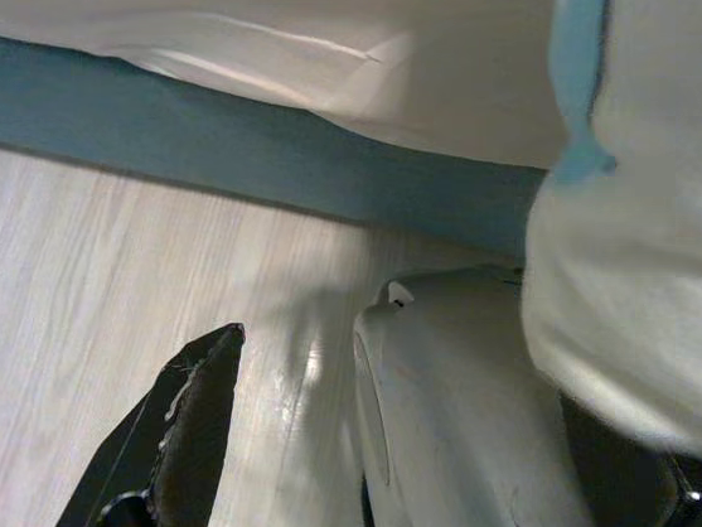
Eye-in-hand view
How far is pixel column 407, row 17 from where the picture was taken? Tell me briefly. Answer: Somewhere near 0.151m.
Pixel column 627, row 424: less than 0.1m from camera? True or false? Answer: True.
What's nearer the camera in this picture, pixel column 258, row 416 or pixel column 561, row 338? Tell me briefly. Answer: Should be pixel column 561, row 338.
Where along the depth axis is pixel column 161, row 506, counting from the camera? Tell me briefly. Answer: Maybe 0.070m.
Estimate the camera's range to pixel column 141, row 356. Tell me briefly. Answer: Looks like 0.485m.
